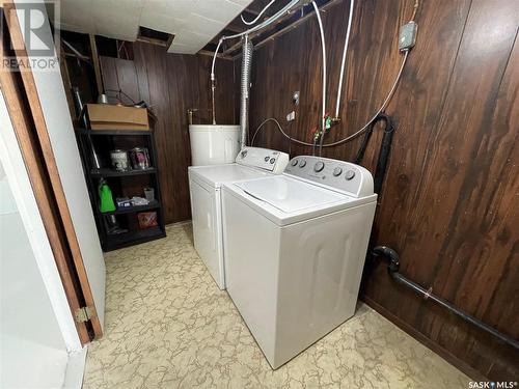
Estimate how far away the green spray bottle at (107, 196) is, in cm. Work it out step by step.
Edge pixels: (104, 179), (107, 213)
Actual size: about 34.3 cm
Size in the image = sqrt((107 - 104)^2 + (213 - 179)^2) = 34 px
Focal length: about 210 px
Depth = focal length * actual size / size in the image = 210 * 34.3 / 34 = 211.9 cm
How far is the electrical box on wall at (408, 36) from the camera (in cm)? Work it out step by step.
Edge pixels: (410, 20), (405, 50)
Actual size: about 16.0 cm
Size in the image = sqrt((410 - 405)^2 + (50 - 20)^2) = 30 px
Depth = focal length * actual size / size in the image = 210 * 16.0 / 30 = 112.0 cm
